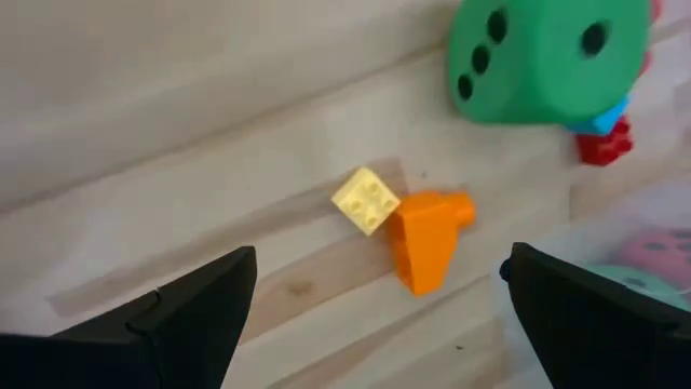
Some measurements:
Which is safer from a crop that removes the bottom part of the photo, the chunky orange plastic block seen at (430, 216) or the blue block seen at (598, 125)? the blue block
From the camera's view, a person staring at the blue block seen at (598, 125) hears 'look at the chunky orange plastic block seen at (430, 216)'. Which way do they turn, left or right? left
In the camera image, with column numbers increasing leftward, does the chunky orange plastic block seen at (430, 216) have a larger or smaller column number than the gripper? smaller
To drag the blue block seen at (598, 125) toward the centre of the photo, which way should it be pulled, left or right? left
